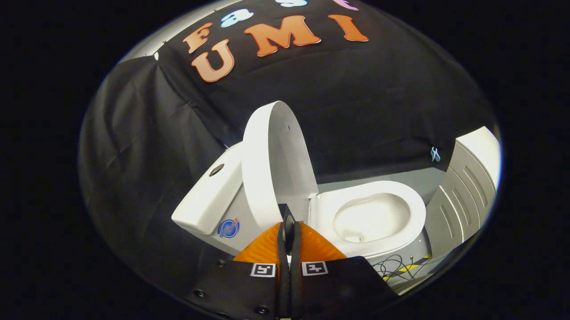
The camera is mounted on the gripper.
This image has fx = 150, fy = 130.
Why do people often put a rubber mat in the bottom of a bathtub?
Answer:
It gives their feet grip so they are less likely to slip on the wet surface.
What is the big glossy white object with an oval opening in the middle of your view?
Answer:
A toilet
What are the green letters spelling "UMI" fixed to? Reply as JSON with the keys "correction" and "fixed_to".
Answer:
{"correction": "The letters spelling UMI are orange, not green.", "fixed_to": "dark cloth backdrop"}
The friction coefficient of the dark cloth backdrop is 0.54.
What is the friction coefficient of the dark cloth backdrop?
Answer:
The dark cloth backdrop has a friction coefficient of 0.54.
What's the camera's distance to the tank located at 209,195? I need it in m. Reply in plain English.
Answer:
Close to 0.255 m.
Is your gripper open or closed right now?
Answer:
It looks closed
